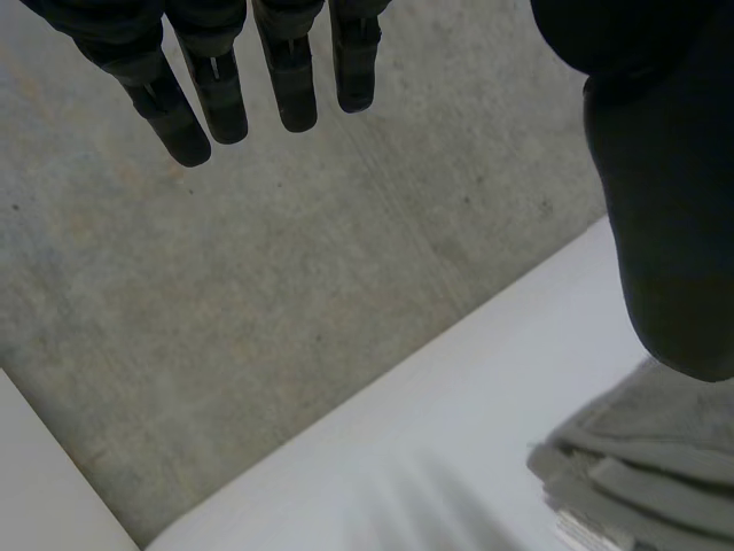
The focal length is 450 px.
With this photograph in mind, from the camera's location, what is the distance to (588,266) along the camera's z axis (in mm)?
582

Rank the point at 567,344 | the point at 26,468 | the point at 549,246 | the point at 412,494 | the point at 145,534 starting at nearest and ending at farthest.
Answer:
the point at 412,494, the point at 567,344, the point at 26,468, the point at 145,534, the point at 549,246

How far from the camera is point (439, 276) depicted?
0.69m

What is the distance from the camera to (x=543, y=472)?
0.931ft

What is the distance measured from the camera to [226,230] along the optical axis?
0.63 metres

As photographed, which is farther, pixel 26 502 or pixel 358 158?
pixel 358 158

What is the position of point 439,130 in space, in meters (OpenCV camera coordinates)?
(0.111, -0.230, 0.695)

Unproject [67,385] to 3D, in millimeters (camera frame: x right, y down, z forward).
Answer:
(-403, 142, 597)

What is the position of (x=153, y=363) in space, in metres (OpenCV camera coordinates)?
(-0.296, 0.116, 0.617)

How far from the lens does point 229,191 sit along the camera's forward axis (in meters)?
0.64

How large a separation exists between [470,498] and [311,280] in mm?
412

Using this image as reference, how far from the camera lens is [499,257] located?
715 mm

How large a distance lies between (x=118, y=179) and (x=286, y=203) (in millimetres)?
226

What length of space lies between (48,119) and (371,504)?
0.62 metres

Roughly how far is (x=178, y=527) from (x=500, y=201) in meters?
0.66

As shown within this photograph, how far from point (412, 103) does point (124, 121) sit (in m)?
0.41

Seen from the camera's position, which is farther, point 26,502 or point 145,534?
point 145,534

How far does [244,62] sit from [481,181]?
1.288ft

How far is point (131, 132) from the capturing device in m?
0.61

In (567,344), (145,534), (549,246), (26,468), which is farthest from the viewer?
(549,246)

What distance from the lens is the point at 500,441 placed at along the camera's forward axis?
34.4 cm

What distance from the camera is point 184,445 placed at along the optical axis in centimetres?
62.6
